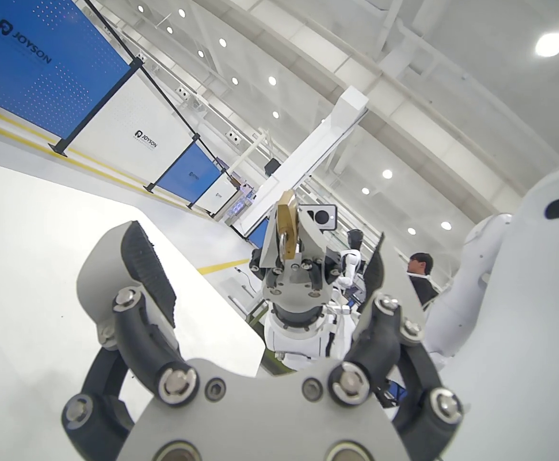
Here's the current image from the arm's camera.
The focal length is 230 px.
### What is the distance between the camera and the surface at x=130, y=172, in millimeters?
about 2884 millimeters

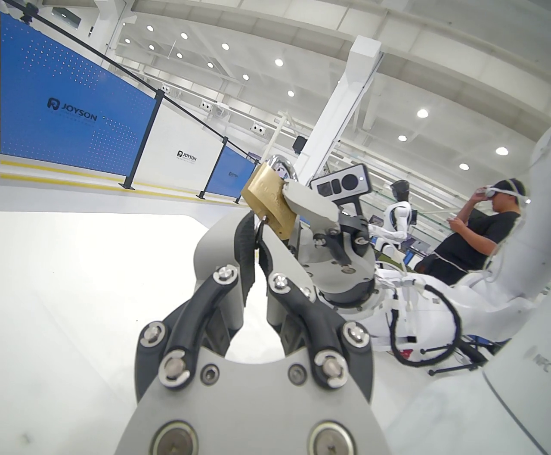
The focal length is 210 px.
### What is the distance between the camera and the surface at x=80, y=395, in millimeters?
about 185 millimeters

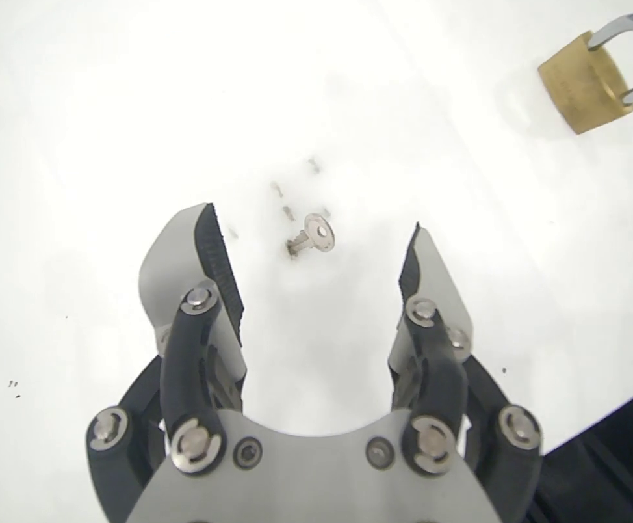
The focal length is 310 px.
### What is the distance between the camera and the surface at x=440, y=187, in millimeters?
about 168 millimeters

